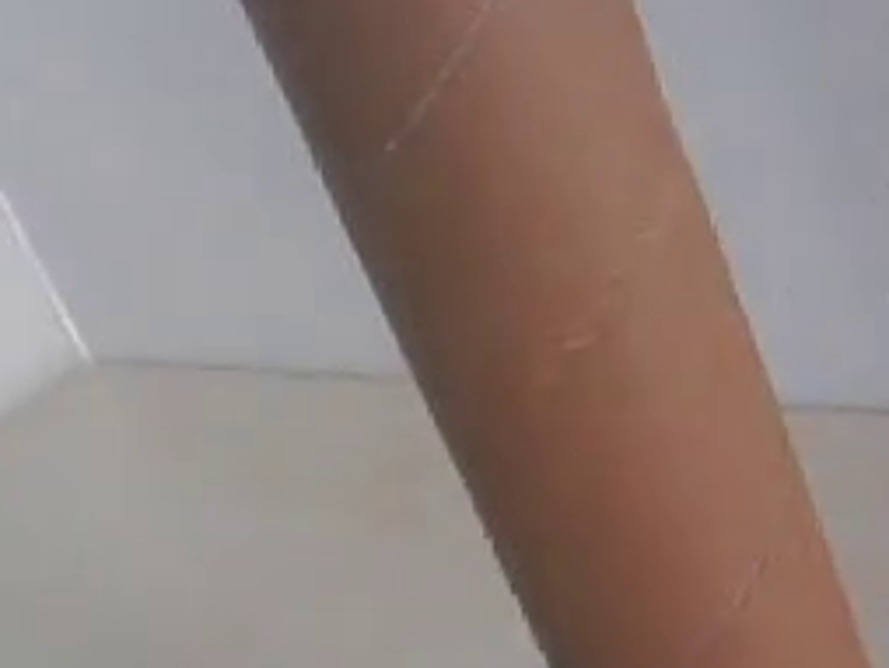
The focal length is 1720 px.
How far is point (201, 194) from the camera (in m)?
0.842
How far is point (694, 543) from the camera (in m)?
0.250
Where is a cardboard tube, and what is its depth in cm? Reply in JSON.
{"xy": [439, 1], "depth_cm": 21.5}
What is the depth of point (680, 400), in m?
0.241
